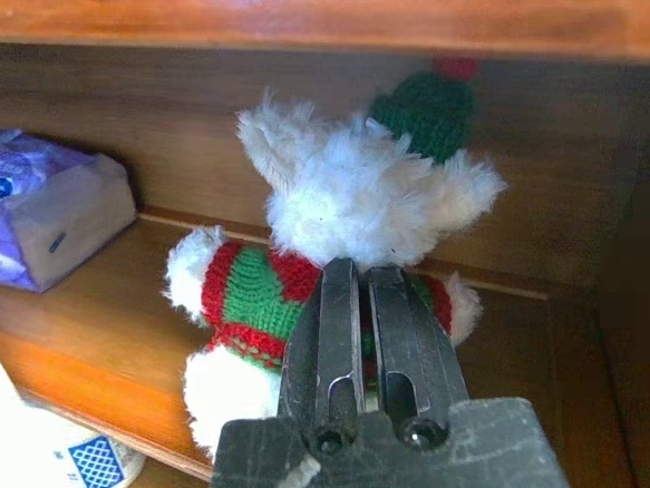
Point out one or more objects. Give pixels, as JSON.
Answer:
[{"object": "box", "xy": [36, 211]}, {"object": "bottle", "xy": [97, 461]}]

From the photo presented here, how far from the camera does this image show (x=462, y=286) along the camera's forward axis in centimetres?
13.6

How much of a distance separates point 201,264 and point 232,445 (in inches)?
3.41

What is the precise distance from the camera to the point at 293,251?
123 mm

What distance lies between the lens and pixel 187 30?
7.8cm

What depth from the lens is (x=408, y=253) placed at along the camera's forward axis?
11.6 centimetres

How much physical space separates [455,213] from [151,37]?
8.2 cm

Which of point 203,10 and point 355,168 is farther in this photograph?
point 355,168

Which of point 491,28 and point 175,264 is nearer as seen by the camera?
point 491,28

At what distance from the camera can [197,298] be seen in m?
0.137

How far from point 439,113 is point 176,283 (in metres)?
0.100

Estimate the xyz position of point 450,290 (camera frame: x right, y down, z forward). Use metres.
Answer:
(0.037, 0.014, 0.130)

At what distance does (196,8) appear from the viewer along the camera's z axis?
0.246 feet

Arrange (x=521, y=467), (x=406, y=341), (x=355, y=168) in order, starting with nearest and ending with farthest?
(x=521, y=467)
(x=406, y=341)
(x=355, y=168)

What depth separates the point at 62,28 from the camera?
0.086 m

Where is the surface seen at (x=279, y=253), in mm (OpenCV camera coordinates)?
(-13, 3, 127)

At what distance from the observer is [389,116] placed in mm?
119

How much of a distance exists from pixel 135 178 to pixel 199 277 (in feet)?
0.983
